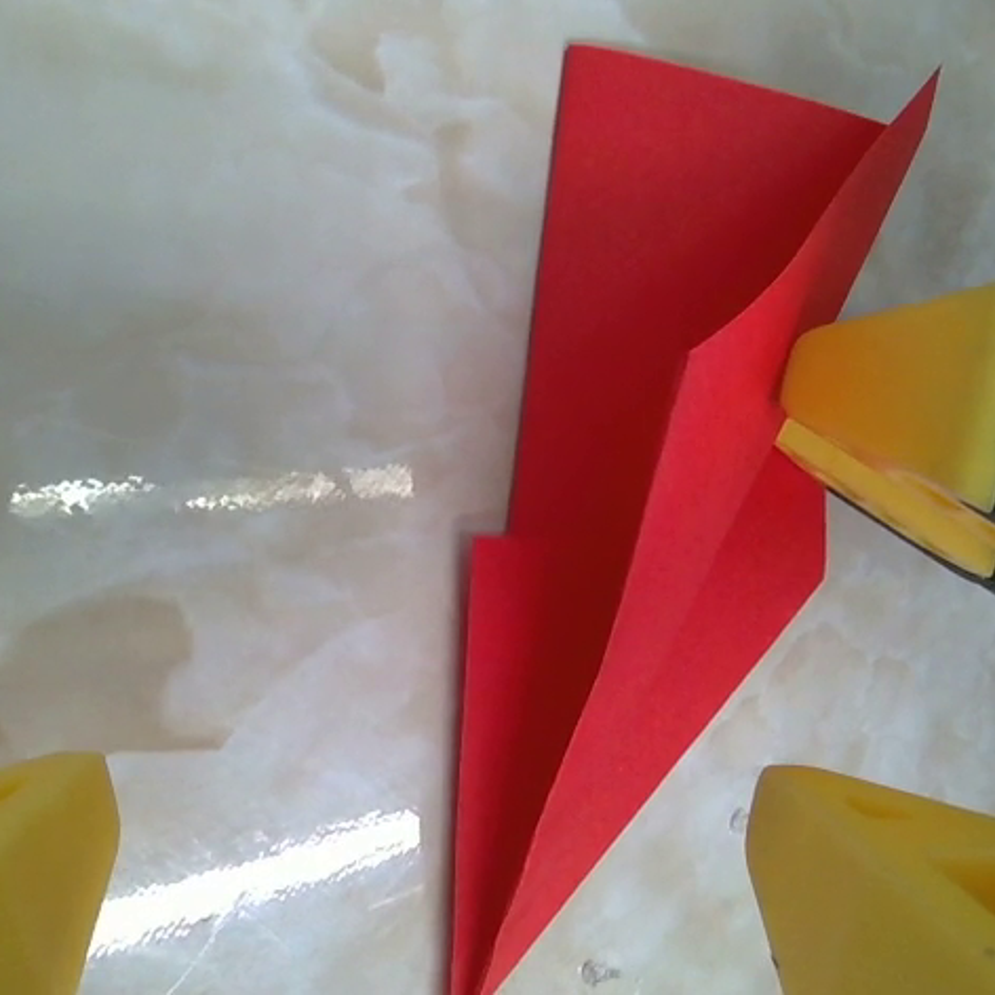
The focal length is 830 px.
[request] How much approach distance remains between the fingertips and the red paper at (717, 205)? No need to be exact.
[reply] 107 millimeters.
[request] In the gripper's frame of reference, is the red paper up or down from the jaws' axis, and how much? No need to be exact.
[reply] 51 millimeters up.
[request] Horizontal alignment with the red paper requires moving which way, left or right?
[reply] Right.
